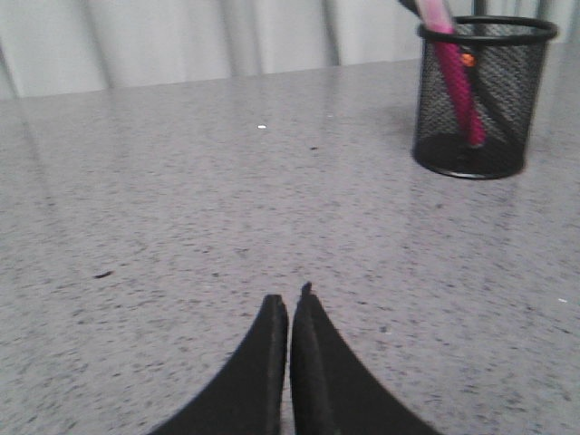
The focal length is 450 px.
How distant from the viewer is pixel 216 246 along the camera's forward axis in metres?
0.26

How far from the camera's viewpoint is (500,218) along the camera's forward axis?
271mm

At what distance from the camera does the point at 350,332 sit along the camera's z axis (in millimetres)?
196

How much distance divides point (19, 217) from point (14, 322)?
0.11 metres

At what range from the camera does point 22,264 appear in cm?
25.0

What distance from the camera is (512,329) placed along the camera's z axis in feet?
0.64

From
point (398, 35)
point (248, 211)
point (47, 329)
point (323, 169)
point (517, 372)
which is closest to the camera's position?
point (517, 372)

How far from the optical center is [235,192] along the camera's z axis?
1.028ft

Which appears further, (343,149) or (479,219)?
(343,149)

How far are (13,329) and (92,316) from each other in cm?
3.5

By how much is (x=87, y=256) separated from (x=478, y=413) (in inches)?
8.22

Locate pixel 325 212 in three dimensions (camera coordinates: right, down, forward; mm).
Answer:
(23, 8, 286)

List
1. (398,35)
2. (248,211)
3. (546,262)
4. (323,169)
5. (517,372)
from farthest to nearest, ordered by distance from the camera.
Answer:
(398,35) > (323,169) > (248,211) > (546,262) > (517,372)

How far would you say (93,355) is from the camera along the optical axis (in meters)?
0.19

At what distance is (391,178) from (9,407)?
25.4cm

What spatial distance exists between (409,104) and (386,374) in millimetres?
351

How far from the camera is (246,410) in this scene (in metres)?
0.07

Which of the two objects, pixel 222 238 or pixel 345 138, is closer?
pixel 222 238

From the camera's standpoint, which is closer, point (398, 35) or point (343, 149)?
point (343, 149)

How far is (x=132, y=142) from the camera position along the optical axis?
40.5 centimetres

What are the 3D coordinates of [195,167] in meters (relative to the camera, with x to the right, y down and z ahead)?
(-0.075, -0.026, 0.354)

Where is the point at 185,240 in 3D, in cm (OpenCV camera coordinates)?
(-6.2, 2.4, 26.3)

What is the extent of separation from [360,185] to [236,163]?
103 millimetres
